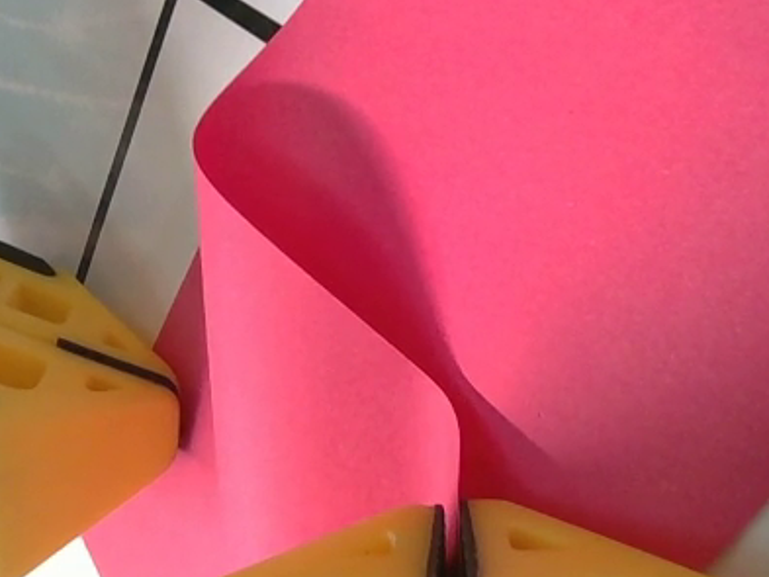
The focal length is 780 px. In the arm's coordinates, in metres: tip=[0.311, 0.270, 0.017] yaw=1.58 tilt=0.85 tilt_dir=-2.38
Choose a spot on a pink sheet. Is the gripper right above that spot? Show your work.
Pink sheet: at (660, 92)
Going straight down, the gripper lands at: (485, 532)
Gap right in the image ≈ 0.026 m
Gap up in the image ≈ 0.051 m
Image right, in the arm's axes = (cos(yaw), sin(yaw)) = (cos(1.58), sin(1.58)) = (-0.009, 1.000)
Image up, in the arm's axes = (-sin(yaw), cos(yaw)) = (-1.000, -0.009)
Move = gap right · image right + gap up · image up = 0.026 · (-0.009, 1.000) + 0.051 · (-1.000, -0.009) = (-0.051, 0.026) m
Target = tip + move = (0.311, 0.270) + (-0.051, 0.026) = (0.260, 0.296) m
Length of the move = √((-0.051)² + 0.026²) = 0.057 m
Lined up (within 0.02 m)? 0.057 ≥ 0.02, so no
